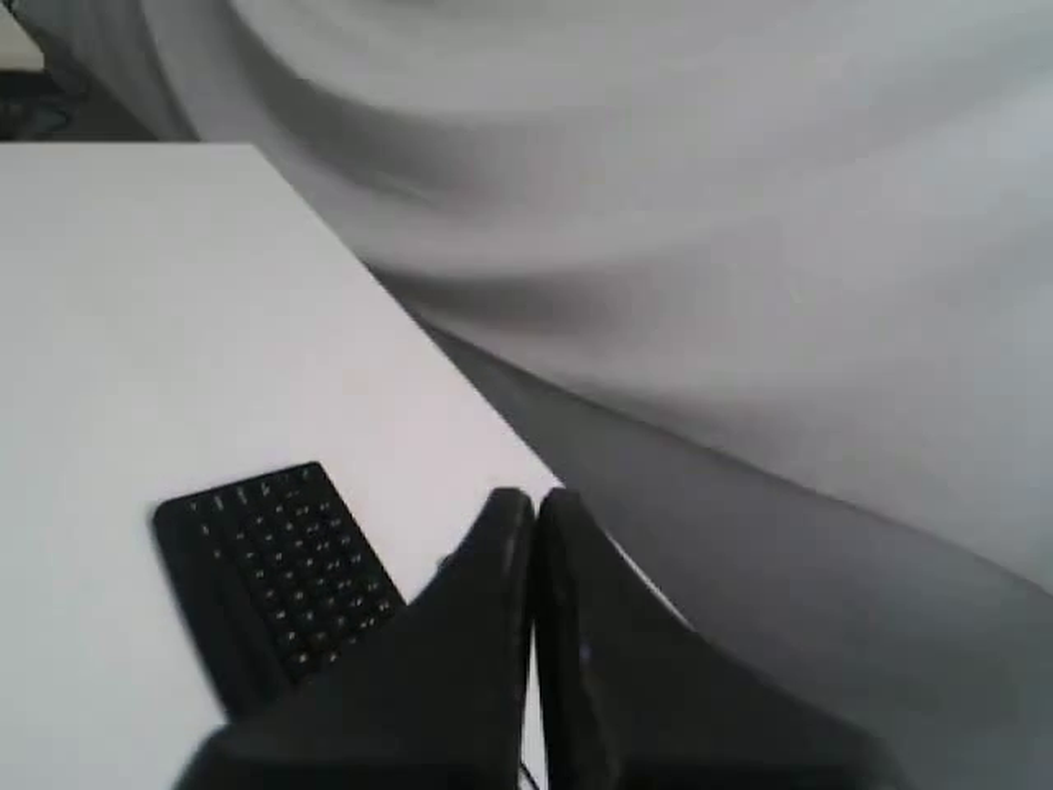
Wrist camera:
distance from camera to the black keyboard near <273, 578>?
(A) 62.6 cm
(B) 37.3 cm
A
